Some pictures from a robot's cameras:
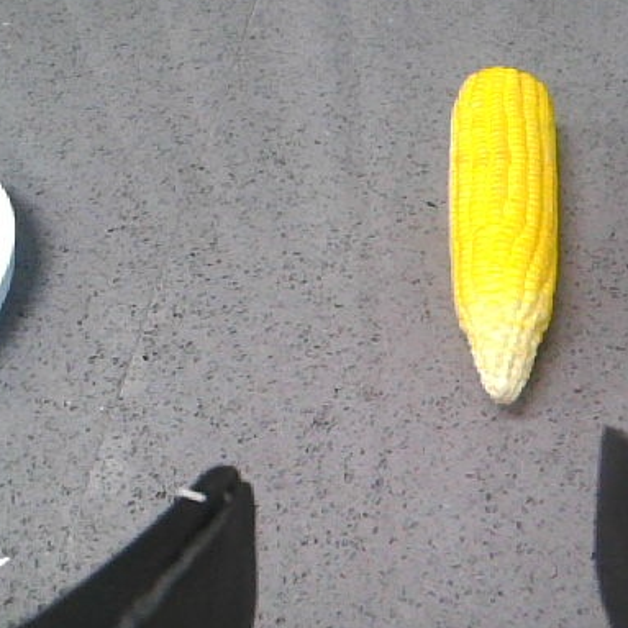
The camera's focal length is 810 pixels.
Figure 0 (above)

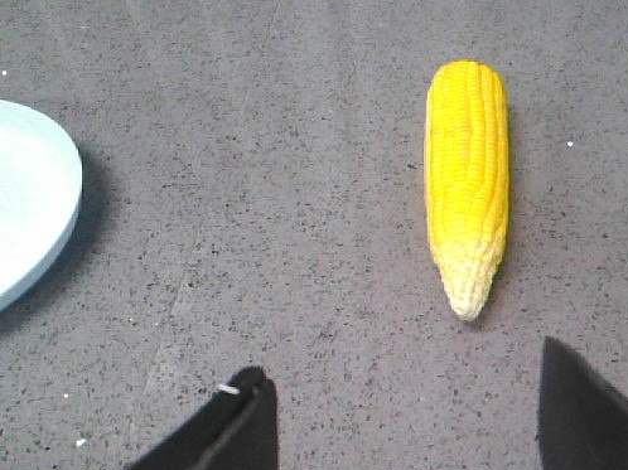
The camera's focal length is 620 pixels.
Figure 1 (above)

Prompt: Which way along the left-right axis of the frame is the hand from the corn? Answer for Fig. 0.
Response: left

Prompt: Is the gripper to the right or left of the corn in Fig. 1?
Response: left

